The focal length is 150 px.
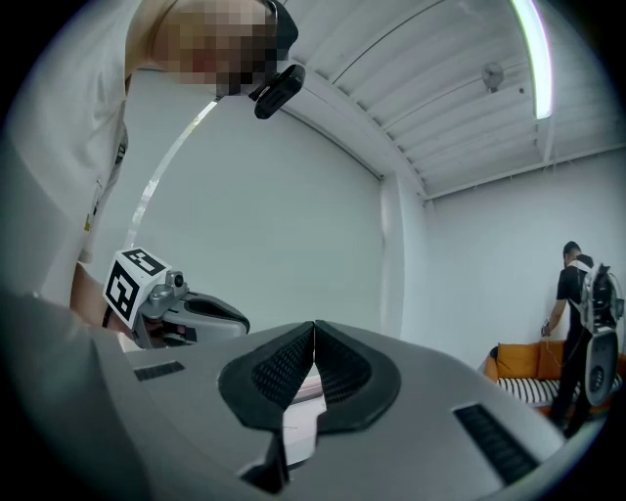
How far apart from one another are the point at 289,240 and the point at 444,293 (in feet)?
7.141

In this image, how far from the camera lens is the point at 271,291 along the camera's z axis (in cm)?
74.5

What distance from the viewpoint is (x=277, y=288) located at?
0.765 meters

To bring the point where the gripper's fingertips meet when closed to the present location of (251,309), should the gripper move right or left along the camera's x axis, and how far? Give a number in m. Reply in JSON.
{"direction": "left", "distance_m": 0.305}

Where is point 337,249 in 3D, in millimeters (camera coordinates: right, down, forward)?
(168, 0, 1055)

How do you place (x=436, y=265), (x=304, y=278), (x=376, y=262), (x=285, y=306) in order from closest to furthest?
(x=285, y=306) < (x=304, y=278) < (x=376, y=262) < (x=436, y=265)

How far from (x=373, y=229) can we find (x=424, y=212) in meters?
1.399

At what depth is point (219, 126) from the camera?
673 mm

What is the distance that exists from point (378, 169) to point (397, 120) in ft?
1.920

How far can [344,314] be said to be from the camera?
1.002 m

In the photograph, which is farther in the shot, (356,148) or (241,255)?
(356,148)

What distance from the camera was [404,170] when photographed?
1.509 meters

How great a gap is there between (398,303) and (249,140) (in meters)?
1.702

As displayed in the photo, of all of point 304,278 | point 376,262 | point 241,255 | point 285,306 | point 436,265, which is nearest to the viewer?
point 241,255

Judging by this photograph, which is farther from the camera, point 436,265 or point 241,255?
point 436,265

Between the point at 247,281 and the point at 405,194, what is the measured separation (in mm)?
1817

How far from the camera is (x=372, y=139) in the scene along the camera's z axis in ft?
4.022

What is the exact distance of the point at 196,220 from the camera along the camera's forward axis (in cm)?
58.5

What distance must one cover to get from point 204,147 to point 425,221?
106.02 inches

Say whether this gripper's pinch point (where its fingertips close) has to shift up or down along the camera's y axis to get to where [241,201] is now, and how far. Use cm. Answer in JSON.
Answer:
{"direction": "up", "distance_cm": 30.9}

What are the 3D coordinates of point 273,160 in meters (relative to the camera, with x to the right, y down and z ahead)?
(-0.268, -0.573, 0.860)

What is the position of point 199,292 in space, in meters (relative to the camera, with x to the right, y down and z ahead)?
(-0.520, 0.194, 0.552)

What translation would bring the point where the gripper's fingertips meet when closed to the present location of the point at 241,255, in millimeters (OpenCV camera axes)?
(-357, -19, 581)

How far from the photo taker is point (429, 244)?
1899 mm

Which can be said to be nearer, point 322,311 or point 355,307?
point 322,311

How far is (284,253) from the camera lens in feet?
2.685

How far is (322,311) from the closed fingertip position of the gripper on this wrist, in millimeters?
868
